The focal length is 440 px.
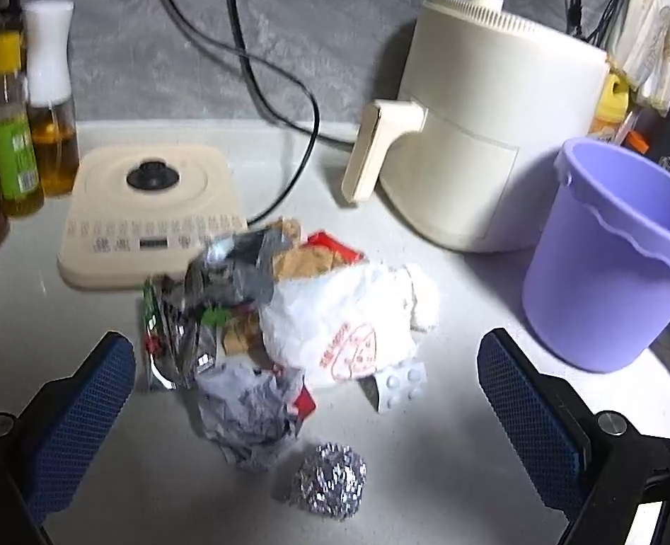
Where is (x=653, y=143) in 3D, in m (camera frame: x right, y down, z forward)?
(0.659, -0.234, 0.686)

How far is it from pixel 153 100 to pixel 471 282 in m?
0.41

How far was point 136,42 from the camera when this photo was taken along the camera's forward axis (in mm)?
398

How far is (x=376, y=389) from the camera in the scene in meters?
0.32

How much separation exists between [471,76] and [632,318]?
262 millimetres

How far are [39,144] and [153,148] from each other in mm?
142

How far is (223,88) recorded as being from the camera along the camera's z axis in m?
0.47

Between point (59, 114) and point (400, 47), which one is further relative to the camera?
point (400, 47)

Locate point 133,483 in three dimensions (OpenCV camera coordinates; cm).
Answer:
(-11.6, 13.0, 21.8)

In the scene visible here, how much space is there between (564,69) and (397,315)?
0.28 metres

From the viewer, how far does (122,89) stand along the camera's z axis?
1.408 ft

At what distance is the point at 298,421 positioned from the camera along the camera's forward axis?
0.784 ft

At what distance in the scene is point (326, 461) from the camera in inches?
8.81

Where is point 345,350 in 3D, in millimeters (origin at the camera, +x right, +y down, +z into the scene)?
(7, 53, 290)

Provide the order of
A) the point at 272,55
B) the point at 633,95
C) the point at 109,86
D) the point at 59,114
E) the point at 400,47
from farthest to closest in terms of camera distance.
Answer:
the point at 633,95 → the point at 400,47 → the point at 272,55 → the point at 109,86 → the point at 59,114

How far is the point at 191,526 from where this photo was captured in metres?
0.21

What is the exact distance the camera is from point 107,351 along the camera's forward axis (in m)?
0.09

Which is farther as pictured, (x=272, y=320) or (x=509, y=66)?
(x=509, y=66)

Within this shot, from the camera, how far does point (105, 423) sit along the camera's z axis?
0.292ft

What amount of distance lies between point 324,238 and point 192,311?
169 millimetres

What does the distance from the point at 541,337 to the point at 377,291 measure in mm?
187

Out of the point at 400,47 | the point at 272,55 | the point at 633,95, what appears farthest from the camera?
the point at 633,95

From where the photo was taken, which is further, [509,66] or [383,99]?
[383,99]
